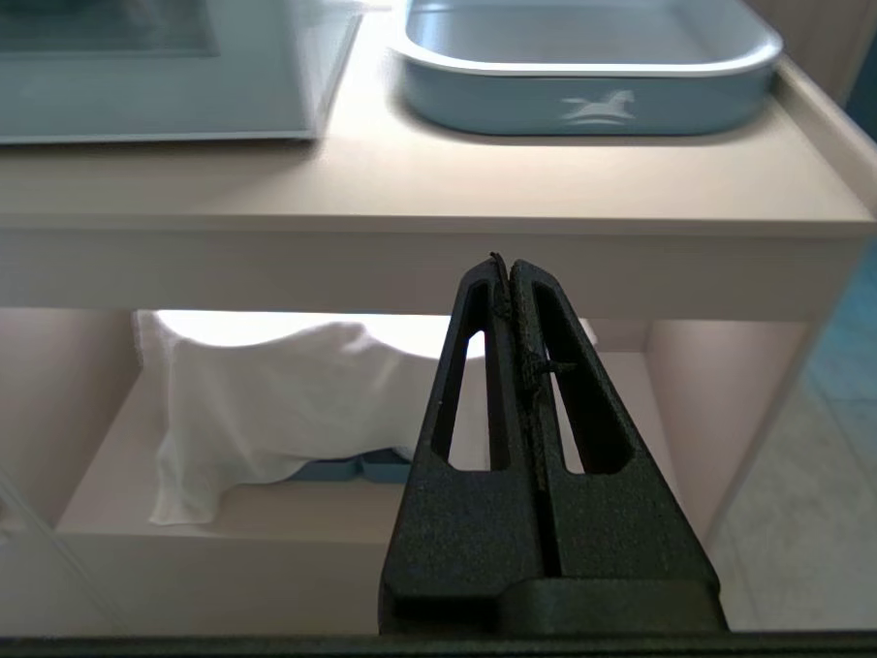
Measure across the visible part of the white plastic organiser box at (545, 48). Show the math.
True size ≈ 32.5 cm
Edge pixels: (396, 48), (781, 48)
Apparent size = 781 - 396 = 385 px
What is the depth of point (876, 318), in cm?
168.2
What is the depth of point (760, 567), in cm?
120.0
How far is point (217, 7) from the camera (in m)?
0.443
